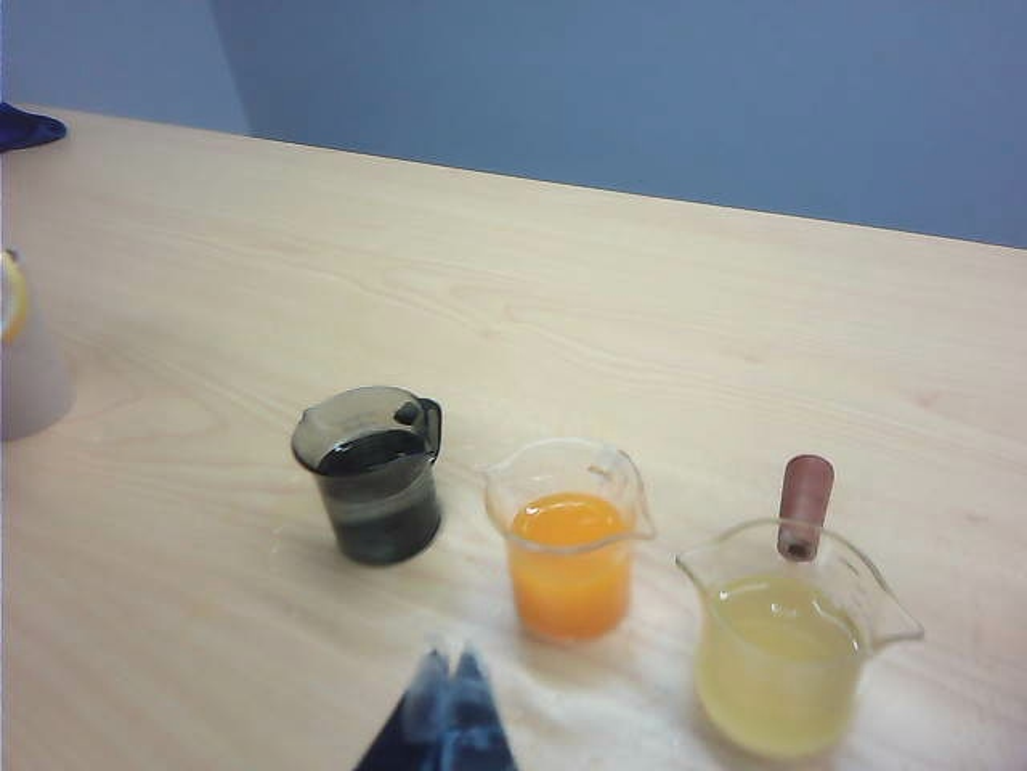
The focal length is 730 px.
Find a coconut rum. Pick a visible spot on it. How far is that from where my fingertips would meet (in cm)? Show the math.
Where the fingertips would meet: at (454, 667), depth ≈ 9.6 cm
Coconut rum: at (379, 501), depth ≈ 30.9 cm
Forward = object depth - fingertip depth = 30.9 - 9.6 = 21.3 cm
Right of the fingertips ≈ -5.2 cm
Down from the fingertips ≈ 1.3 cm
Total distance = √(forward² + right² + down²) = √(21.3² + (-5.2)² + 1.3²) = 22.0 cm
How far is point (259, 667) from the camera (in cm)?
29.7
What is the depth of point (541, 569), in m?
0.277
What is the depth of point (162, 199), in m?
0.705
